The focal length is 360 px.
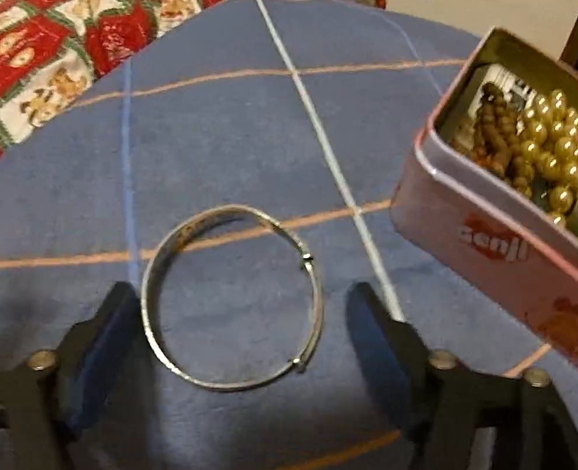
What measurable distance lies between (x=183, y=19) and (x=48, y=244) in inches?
7.81

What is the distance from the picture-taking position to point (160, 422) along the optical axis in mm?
98

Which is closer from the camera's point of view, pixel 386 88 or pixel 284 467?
pixel 284 467

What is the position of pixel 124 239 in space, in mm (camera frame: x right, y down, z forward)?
(-62, 3, 126)

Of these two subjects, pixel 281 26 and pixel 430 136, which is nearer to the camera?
pixel 430 136

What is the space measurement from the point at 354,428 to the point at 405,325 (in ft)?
0.127

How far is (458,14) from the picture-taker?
38.90 inches

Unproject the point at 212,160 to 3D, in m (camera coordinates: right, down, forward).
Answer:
(-0.033, -0.032, 0.148)

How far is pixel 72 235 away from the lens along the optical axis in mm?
122

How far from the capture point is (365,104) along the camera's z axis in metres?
0.177

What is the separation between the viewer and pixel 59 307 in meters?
0.108

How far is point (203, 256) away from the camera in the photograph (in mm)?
128

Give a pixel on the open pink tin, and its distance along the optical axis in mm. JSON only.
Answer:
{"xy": [534, 265], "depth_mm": 104}

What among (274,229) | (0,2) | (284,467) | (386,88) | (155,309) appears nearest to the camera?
(284,467)

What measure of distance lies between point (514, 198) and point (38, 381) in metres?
0.137

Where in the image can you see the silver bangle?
[230,299]

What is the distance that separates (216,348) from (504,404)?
0.088 meters

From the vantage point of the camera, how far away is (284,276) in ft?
0.420

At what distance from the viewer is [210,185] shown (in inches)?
5.61
